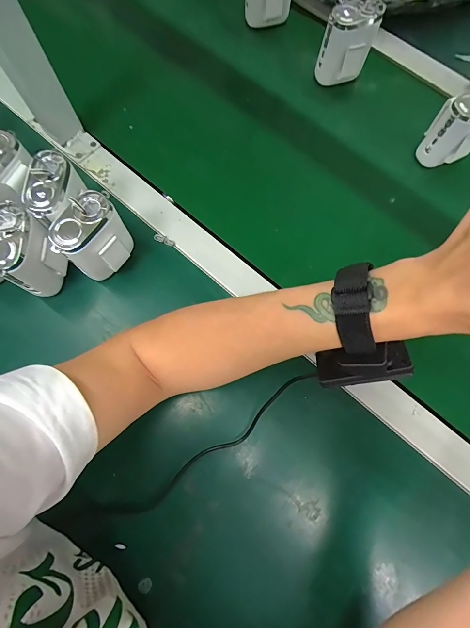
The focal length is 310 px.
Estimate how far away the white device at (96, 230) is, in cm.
33.6
